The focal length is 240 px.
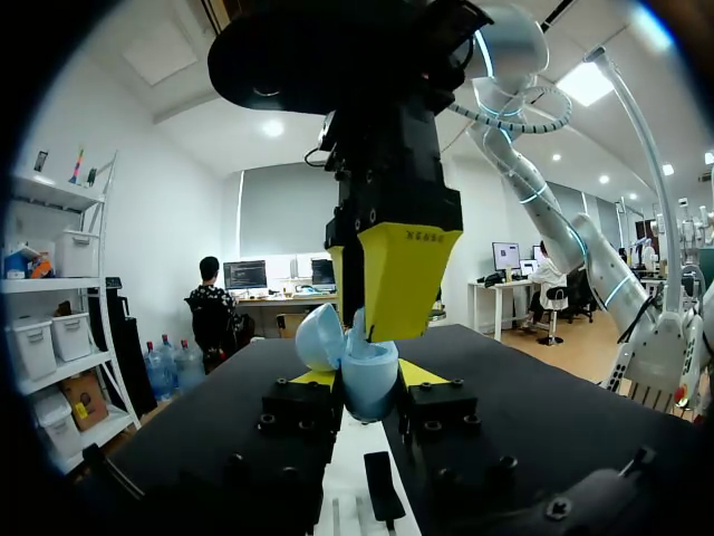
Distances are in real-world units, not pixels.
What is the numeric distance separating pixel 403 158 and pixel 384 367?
7.2 cm

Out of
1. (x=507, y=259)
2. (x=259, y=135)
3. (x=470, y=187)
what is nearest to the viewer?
(x=259, y=135)

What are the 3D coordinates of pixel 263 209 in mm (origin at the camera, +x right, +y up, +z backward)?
(-1377, 833, -2811)

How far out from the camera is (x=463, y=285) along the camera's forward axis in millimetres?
2775

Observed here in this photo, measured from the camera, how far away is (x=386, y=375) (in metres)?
0.084

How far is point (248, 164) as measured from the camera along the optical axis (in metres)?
2.621

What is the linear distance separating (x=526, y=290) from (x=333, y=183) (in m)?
3.128

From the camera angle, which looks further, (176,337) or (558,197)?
(558,197)

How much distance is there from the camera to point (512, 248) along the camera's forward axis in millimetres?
2509

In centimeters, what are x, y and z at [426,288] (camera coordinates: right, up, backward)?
(1.8, -0.5, -7.0)

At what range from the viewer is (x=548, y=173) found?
284.8cm

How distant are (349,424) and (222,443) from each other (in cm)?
16.7

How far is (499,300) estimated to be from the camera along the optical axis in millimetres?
2179

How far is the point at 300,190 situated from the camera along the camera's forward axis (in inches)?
112.59

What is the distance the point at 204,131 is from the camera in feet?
5.304

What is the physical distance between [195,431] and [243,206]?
318.1 centimetres

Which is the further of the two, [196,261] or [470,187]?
[470,187]
